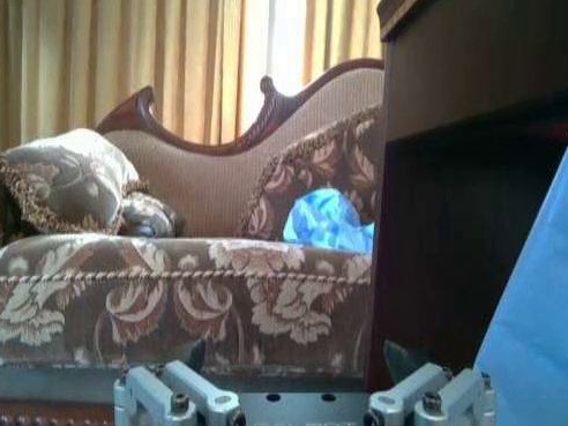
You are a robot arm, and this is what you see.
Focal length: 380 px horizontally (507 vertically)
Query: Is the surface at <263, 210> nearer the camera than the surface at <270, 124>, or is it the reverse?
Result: The surface at <263, 210>
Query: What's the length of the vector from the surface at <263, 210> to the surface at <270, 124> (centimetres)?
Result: 49 centimeters
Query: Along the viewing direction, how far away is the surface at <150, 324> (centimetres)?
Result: 83 centimeters
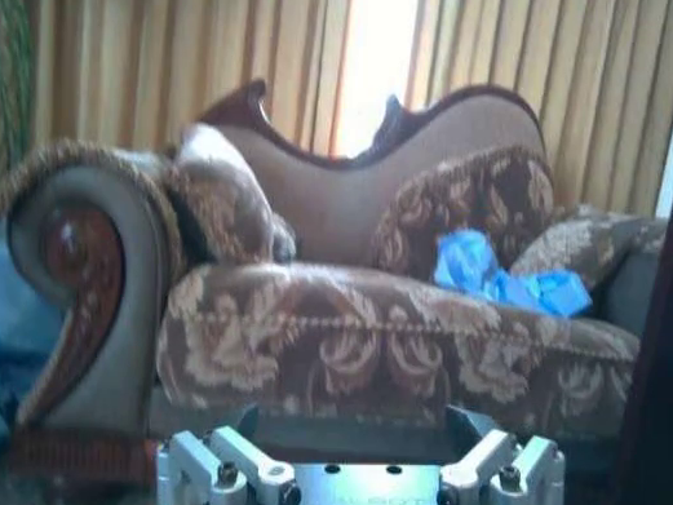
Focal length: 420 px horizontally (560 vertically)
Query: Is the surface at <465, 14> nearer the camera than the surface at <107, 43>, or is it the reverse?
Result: The surface at <107, 43>
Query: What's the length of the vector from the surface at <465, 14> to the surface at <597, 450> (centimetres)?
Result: 197 centimeters
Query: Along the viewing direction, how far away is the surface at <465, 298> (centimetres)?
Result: 109 centimeters
